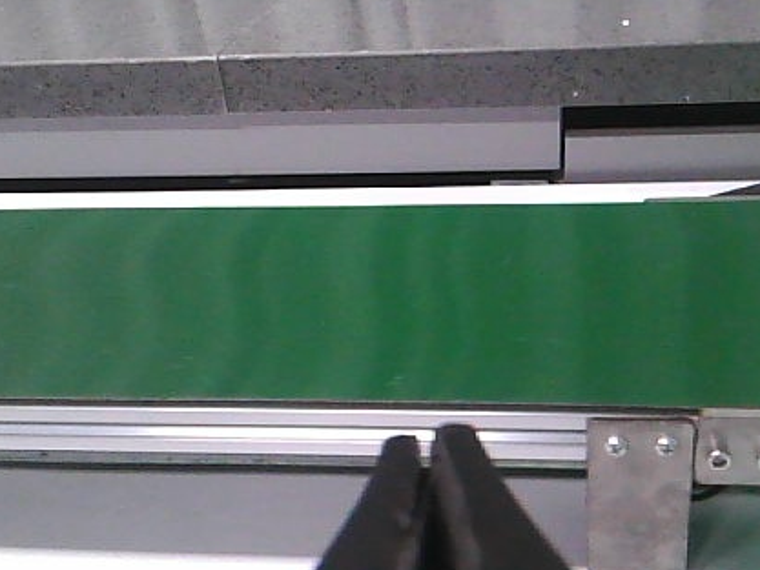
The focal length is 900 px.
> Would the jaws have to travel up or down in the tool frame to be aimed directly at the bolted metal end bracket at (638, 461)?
Down.
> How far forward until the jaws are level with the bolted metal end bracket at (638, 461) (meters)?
0.15 m.
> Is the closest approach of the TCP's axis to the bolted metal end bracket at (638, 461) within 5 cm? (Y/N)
N.
